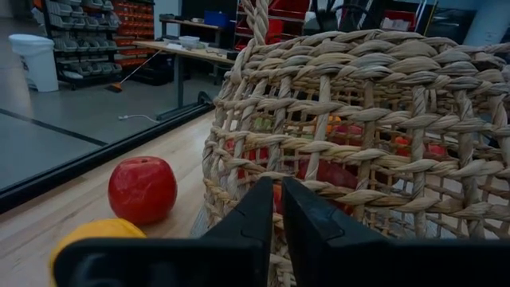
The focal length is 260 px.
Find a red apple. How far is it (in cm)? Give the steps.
Pixel: (142, 184)
Endpoints: (142, 156), (142, 223)
Apparent size = 223 - 156 = 67 px
Physical size ≈ 7.7 cm
Distance = focal length * physical size / apparent size = 260 * 7.7 / 67 = 29.9 cm
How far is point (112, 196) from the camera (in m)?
0.285
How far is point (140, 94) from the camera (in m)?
3.308
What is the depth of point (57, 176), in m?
0.339
